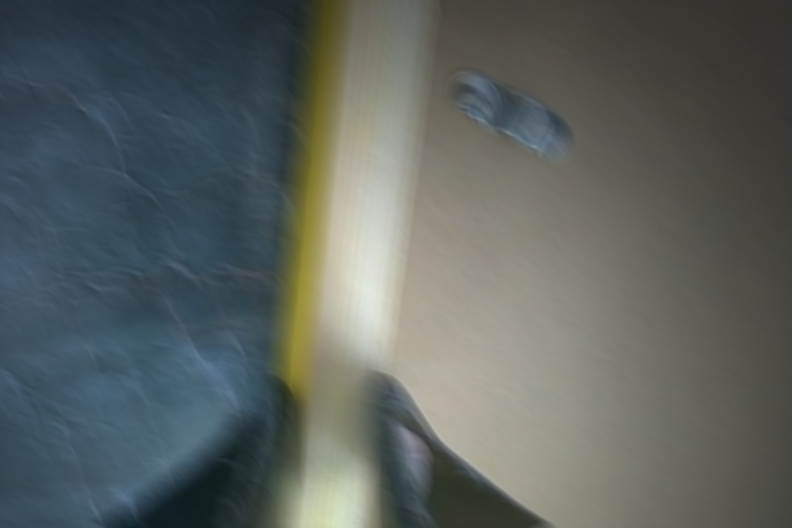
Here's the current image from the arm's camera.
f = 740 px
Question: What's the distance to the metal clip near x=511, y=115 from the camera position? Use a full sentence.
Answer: Relative to the camera, the metal clip near x=511, y=115 sits at a depth of 143 mm.

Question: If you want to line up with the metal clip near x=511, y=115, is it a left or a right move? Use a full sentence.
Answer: The metal clip near x=511, y=115 is positioned to the gripper's right.

